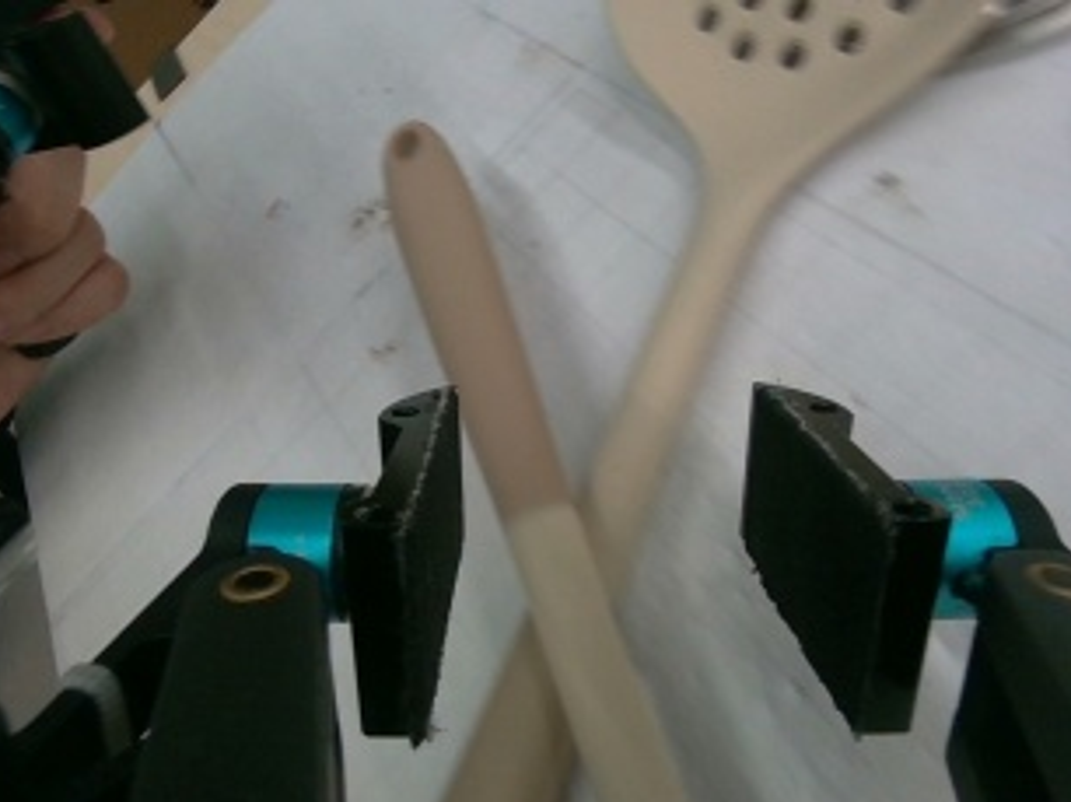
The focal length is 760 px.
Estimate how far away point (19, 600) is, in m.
1.340
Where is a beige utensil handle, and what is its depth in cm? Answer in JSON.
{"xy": [439, 222], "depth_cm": 18.7}
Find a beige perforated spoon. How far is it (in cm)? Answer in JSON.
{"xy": [771, 75], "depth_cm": 18.3}
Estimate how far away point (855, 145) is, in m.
0.173
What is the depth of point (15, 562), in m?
1.401
